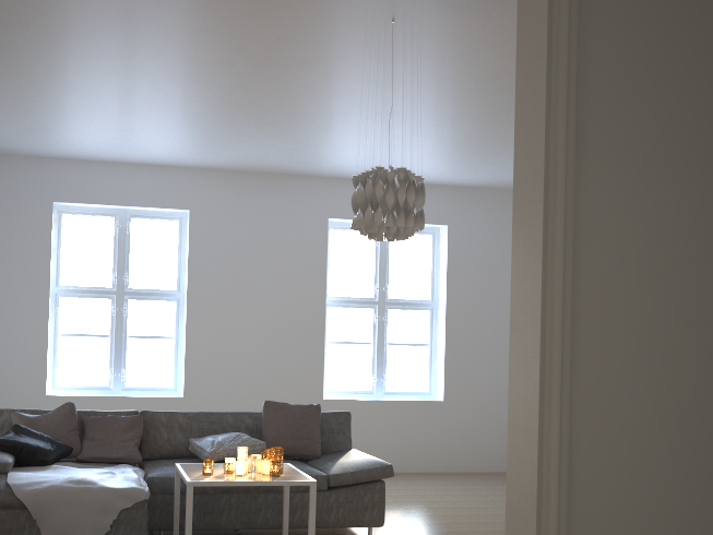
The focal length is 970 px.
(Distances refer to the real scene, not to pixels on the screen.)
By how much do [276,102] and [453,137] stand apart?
1567mm

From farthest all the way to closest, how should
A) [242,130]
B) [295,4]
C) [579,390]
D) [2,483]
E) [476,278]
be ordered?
[476,278], [242,130], [2,483], [295,4], [579,390]

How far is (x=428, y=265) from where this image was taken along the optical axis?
9.70 metres

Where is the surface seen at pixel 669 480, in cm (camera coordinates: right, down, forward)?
(64, 43, 197)

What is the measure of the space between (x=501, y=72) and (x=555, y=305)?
3868mm

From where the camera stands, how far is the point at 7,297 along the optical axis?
8.36 metres

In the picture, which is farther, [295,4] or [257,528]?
[257,528]

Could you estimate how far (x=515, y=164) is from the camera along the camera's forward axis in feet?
6.79

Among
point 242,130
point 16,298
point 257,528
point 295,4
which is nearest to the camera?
point 295,4

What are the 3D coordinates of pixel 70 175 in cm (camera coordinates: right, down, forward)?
(-255, -82, 858)

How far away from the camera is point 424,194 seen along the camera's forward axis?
182 inches

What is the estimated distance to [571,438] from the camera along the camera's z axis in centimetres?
192

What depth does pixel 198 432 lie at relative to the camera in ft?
21.2

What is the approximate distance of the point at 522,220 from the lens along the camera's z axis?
2024 millimetres

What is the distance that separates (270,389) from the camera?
8.93m

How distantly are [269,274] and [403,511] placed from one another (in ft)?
9.33

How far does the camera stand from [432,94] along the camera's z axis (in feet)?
20.0

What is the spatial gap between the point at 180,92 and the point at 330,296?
11.8 ft

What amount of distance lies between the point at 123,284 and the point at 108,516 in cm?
405

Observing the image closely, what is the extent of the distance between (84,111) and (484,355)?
15.2 ft

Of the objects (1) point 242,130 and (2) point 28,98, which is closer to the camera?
(2) point 28,98

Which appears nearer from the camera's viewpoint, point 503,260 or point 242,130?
point 242,130

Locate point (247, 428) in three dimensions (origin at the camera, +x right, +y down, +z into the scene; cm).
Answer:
(-75, 110, 655)
